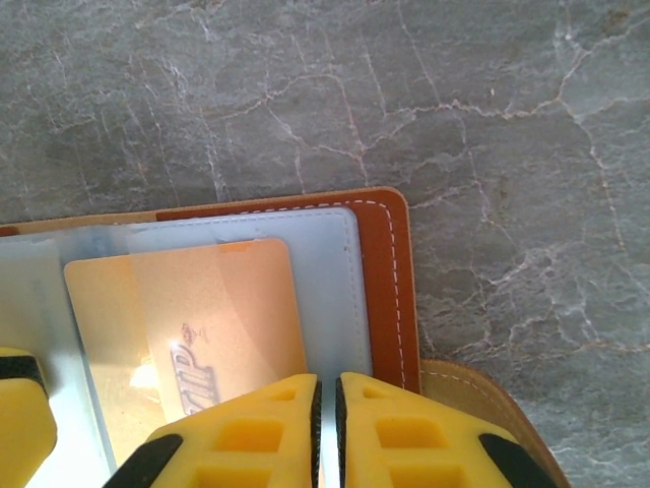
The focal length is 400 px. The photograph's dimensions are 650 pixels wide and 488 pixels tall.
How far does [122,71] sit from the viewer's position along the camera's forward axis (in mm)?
94

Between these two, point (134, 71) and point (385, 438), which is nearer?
point (385, 438)

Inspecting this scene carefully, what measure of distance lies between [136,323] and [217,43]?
2.68 inches

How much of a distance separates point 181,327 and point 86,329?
0.026 metres

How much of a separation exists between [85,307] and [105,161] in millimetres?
37

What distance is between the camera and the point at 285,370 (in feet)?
0.307

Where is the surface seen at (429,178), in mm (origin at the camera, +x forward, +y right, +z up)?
(85, 21, 13)

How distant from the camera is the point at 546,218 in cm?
8.2

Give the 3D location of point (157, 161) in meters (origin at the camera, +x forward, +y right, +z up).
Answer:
(0.098, -0.042, 0.020)

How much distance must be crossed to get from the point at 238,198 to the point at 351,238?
0.097 feet

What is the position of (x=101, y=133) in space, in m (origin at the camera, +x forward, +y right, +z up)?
(0.099, -0.057, 0.027)

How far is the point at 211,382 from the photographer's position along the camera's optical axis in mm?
96

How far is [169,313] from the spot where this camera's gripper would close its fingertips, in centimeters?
4.2

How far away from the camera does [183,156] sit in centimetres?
9.6

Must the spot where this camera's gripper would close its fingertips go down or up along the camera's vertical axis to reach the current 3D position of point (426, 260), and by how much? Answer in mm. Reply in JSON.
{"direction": "up", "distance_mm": 31}

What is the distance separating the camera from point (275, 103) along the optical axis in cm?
8.9

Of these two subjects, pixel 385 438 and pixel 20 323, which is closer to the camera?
pixel 385 438

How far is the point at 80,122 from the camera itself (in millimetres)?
100

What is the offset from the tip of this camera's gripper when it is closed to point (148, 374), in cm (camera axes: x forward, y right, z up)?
(0.4, -4.5, 0.2)

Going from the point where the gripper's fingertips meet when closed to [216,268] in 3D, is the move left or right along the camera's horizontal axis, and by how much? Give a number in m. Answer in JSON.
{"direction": "left", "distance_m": 0.026}

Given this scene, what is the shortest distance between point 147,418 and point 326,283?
0.059m

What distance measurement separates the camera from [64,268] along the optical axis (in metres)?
0.097

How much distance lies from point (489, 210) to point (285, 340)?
0.175 feet

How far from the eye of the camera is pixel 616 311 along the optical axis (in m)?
0.083
